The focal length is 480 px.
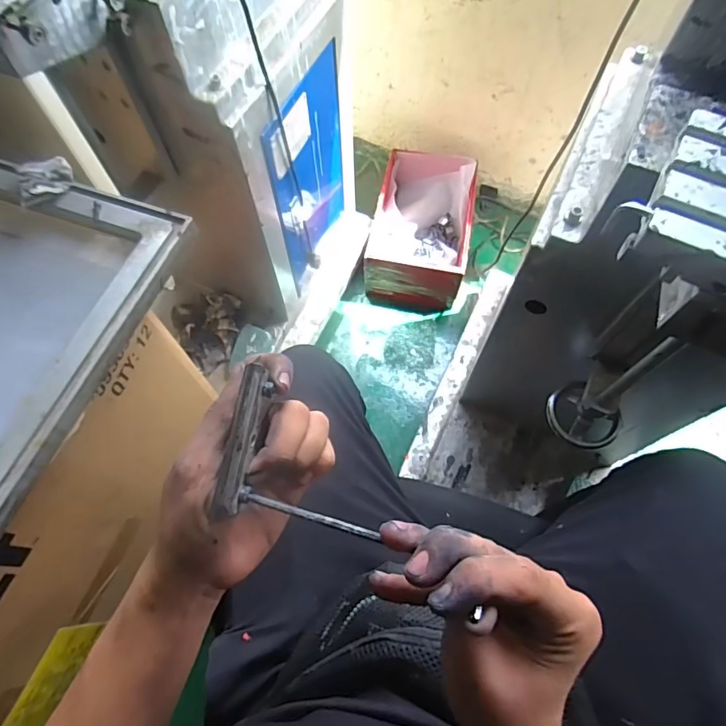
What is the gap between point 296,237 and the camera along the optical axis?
965mm

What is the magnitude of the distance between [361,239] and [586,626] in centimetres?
108.6

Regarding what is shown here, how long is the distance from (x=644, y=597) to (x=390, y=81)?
1225mm

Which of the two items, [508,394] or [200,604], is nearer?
[200,604]

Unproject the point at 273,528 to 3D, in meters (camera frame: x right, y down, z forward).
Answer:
(-0.055, 0.101, 0.297)

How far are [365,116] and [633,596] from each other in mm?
1319

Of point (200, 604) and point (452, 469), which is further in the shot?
point (452, 469)

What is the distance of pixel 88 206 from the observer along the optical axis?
532 mm

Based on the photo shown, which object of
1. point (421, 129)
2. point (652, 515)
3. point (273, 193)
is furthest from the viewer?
point (421, 129)

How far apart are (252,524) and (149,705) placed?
11.5 cm

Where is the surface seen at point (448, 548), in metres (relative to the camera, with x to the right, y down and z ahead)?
(0.038, 0.082, 0.215)

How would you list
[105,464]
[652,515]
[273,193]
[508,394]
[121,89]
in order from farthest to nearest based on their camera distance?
1. [508,394]
2. [273,193]
3. [121,89]
4. [105,464]
5. [652,515]

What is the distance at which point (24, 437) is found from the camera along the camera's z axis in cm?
43.2

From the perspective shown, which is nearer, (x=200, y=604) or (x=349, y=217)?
(x=200, y=604)

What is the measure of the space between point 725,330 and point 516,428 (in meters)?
0.691

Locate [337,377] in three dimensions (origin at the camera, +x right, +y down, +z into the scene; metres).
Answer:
(-0.033, 0.020, 0.639)

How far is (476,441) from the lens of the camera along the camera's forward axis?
100.1 cm

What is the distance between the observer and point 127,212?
0.529m

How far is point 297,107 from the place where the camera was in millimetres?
762

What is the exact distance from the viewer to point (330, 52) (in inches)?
31.28

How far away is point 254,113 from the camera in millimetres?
667

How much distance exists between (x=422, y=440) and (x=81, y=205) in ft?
2.459

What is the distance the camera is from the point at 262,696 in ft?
1.311
